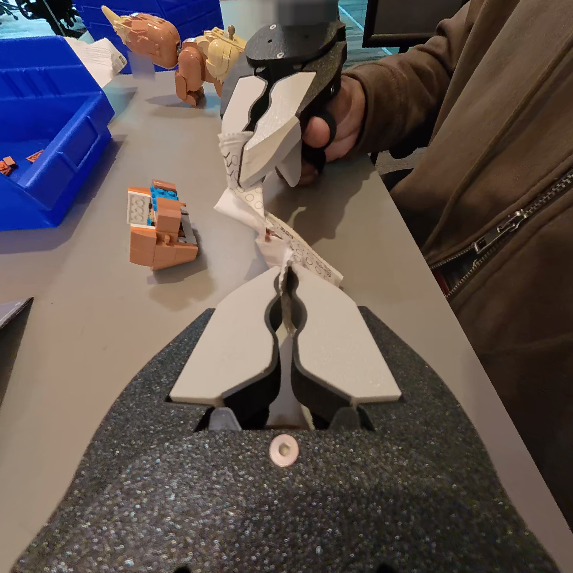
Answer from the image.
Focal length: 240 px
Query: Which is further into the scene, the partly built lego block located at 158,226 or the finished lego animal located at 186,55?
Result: the finished lego animal
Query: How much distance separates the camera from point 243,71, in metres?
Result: about 0.186 m
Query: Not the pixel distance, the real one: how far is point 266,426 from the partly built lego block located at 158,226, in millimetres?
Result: about 161 mm
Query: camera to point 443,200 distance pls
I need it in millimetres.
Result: about 215 mm
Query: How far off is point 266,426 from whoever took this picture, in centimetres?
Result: about 15.3 cm
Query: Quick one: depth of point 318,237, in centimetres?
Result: about 23.6 cm
